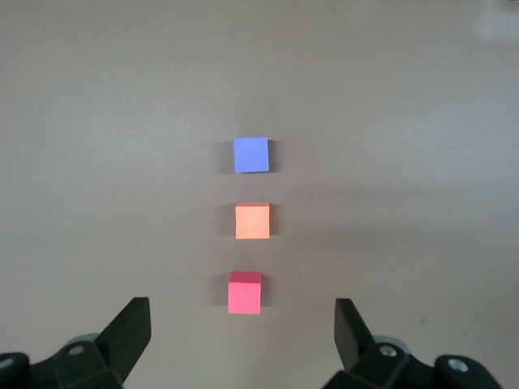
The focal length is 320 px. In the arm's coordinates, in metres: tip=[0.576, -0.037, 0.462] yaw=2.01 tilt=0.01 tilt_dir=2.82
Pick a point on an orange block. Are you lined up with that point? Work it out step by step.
Orange block: pixel (253, 215)
Spot straight below the gripper: (255, 214)
Offset right in the image ≈ -0.003 m
Offset up in the image ≈ -0.001 m
Image right, in the arm's axes = (cos(yaw), sin(yaw)) = (cos(2.01), sin(2.01)) = (-0.425, 0.905)
Image up, in the arm's axes = (-sin(yaw), cos(yaw)) = (-0.905, -0.425)
Move = offset right × image right + offset up × image up = -0.003 × (-0.425, 0.905) + (-0.001) × (-0.905, -0.425) = (0.002, -0.002) m
Goal = tip + move = (0.576, -0.037) + (0.002, -0.002) = (0.578, -0.039) m
Distance to move = √(0.002² + (-0.002)²) = 0.003 m
Lined up (within 0.02 m)? 0.003 < 0.02, so yes
